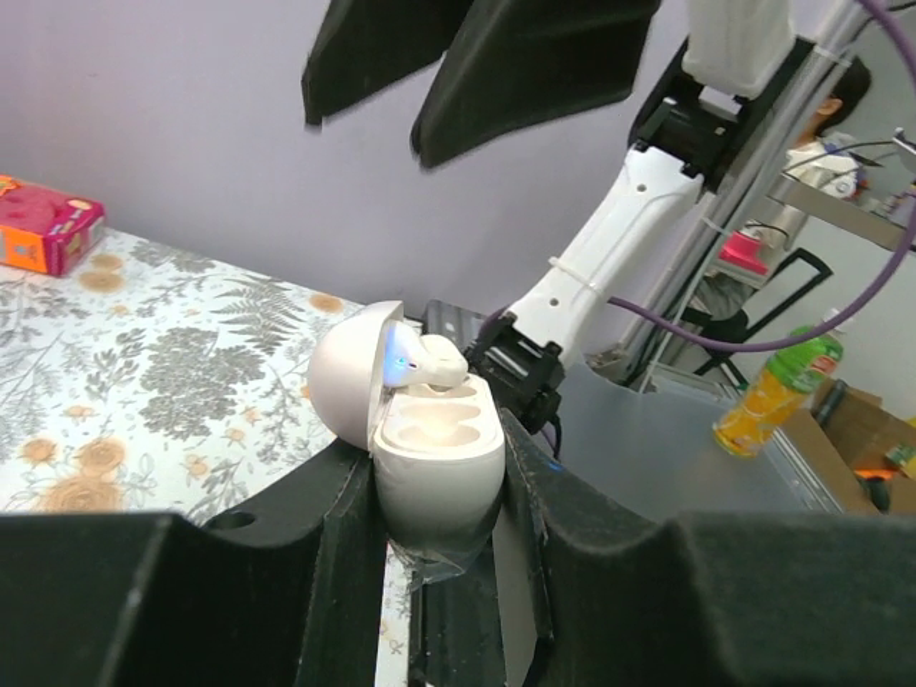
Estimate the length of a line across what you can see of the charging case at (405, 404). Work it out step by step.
Actual size ≈ 4.7 cm
Edges: (352, 317), (485, 536)
Size in the image = √((485 - 352)² + (536 - 317)²) = 256 px
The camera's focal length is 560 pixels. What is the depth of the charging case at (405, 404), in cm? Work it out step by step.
Distance from the camera = focal length · actual size / size in the image = 560 · 4.7 / 256 = 10.3 cm
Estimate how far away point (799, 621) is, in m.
0.03
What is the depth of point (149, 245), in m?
0.66
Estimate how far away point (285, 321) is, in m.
0.63
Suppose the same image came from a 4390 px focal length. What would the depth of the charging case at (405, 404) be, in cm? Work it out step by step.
Distance from the camera = focal length · actual size / size in the image = 4390 · 4.7 / 256 = 80.6 cm
